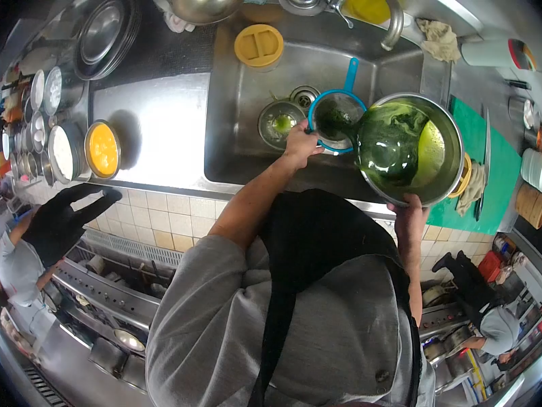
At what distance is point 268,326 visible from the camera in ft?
0.520

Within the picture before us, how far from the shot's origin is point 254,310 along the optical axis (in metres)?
0.183

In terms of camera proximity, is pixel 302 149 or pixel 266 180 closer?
pixel 266 180

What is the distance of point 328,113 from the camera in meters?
0.577

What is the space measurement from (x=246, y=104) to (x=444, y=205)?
2.493 ft

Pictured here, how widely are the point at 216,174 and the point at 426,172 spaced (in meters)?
0.545

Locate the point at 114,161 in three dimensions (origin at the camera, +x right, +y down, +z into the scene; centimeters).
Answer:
(-41.0, -10.9, 42.2)

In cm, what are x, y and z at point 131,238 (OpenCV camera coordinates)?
(-160.9, 40.4, 198.6)

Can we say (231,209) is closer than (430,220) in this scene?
Yes

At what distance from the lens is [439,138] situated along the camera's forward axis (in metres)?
0.370

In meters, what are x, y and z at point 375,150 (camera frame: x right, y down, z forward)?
(0.237, -0.122, 0.422)

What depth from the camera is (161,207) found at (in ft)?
5.535

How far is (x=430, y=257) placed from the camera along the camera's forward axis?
1.948 m

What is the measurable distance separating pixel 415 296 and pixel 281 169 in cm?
40.2

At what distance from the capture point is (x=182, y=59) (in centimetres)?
36.6

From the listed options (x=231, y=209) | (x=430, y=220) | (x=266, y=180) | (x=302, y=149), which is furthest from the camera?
(x=430, y=220)

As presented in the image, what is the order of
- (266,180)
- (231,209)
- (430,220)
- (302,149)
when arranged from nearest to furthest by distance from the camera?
1. (231,209)
2. (266,180)
3. (302,149)
4. (430,220)

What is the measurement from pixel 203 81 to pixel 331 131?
0.395m

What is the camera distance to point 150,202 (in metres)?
1.691

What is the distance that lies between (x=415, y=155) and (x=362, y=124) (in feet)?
0.560

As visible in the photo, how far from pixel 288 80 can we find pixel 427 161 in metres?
0.534

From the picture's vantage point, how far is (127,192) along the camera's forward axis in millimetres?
1660
